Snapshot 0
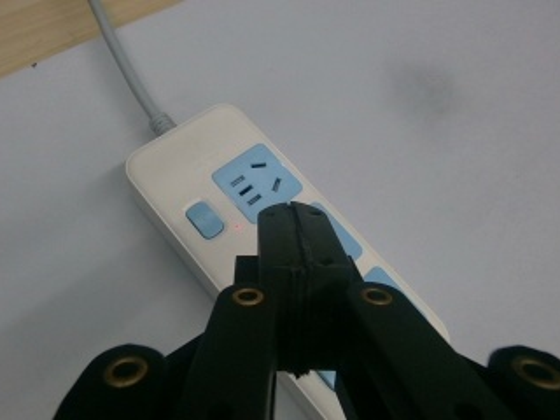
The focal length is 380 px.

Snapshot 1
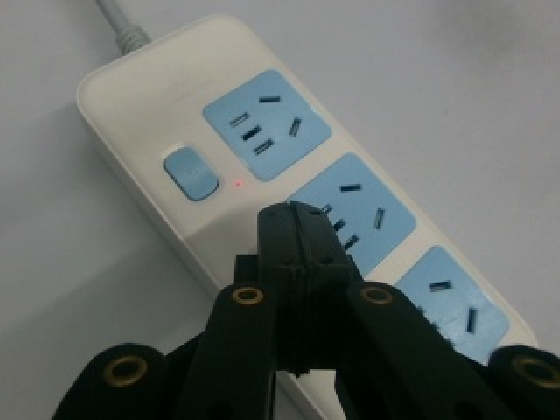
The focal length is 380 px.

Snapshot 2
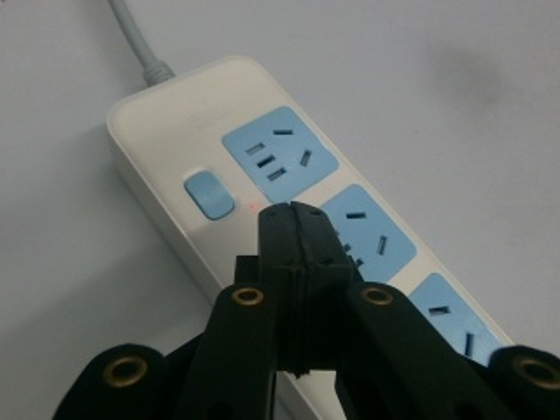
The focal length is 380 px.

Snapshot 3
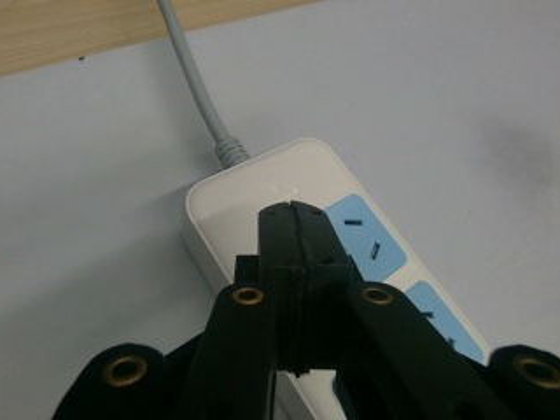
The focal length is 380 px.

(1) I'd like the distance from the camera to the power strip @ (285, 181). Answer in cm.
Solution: 15
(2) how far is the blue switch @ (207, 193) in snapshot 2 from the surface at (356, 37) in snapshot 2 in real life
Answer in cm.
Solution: 16
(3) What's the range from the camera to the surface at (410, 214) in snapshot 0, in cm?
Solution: 23
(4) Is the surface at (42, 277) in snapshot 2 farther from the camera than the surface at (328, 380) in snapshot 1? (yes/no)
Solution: Yes
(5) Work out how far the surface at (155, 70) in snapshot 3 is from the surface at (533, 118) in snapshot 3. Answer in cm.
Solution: 24
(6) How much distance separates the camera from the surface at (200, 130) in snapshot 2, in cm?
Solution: 14
